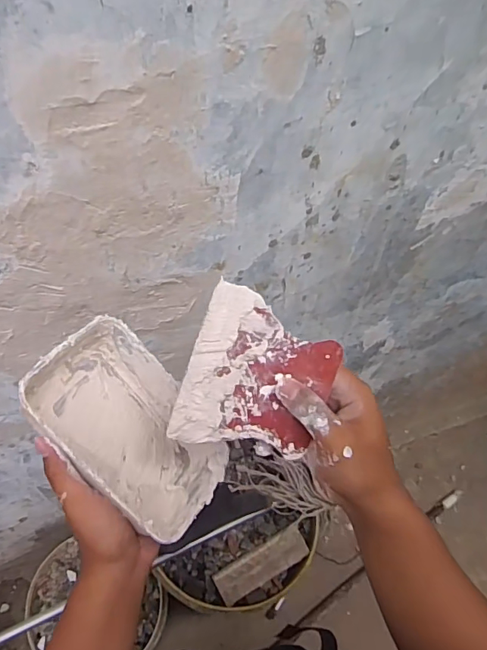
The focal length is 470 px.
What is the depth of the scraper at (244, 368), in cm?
35.6
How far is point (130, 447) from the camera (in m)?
0.370
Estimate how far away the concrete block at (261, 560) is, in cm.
78.4
